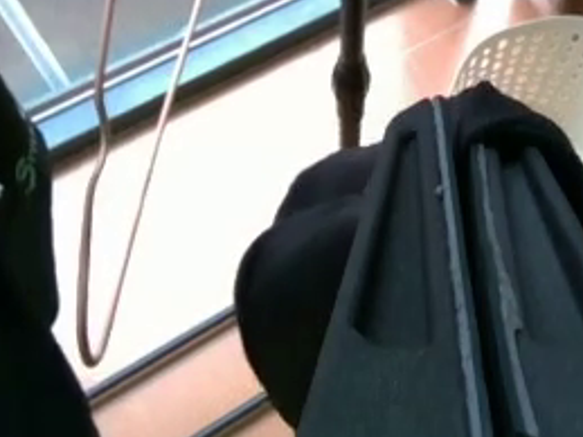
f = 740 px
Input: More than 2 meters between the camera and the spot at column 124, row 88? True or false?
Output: false
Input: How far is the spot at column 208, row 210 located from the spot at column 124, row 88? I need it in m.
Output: 0.28
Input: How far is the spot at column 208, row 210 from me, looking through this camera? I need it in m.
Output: 1.39
